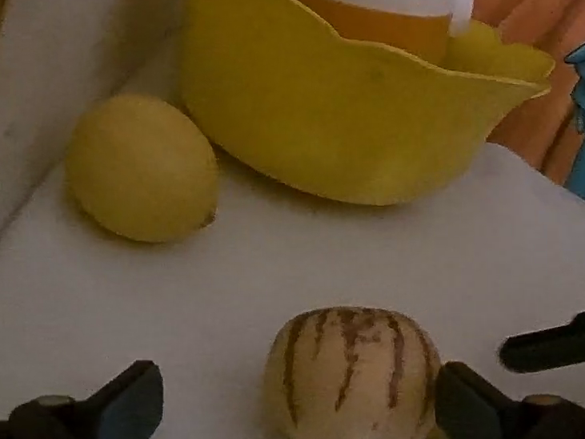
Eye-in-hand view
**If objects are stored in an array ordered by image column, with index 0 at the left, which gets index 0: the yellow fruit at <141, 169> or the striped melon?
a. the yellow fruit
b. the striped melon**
a.

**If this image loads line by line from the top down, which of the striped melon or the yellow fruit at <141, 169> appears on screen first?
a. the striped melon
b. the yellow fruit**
b.

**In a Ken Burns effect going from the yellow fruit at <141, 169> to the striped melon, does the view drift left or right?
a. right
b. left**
a.

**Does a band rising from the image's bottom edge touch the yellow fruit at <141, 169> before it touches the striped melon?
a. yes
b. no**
b.

